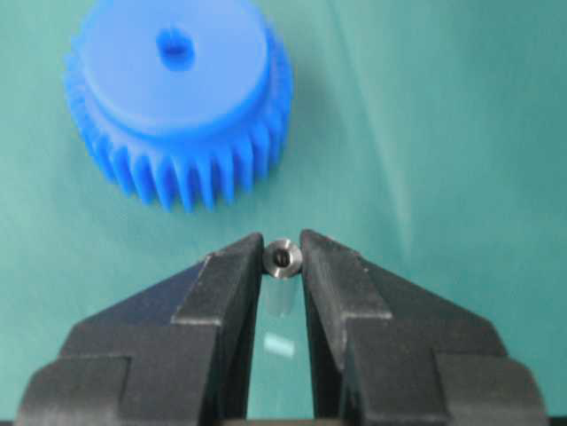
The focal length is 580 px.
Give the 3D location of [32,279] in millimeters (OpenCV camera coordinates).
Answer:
(-95, 22, 221)

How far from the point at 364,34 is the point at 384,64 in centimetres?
1.8

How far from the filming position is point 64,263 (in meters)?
0.22

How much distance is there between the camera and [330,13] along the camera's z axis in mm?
272

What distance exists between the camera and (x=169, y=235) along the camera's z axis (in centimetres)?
22.9

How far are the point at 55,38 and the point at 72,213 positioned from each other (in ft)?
0.26

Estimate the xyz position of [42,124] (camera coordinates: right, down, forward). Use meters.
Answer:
(-0.099, -0.040, 0.240)

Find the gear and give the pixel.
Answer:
(176, 98)

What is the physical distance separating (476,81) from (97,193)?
178mm

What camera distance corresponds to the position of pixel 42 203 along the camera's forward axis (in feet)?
0.76

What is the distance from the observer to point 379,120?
0.26m

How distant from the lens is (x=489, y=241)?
24.2cm

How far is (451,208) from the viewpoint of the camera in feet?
0.81

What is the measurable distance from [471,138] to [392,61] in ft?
0.17

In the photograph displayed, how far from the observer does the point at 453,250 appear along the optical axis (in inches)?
9.46
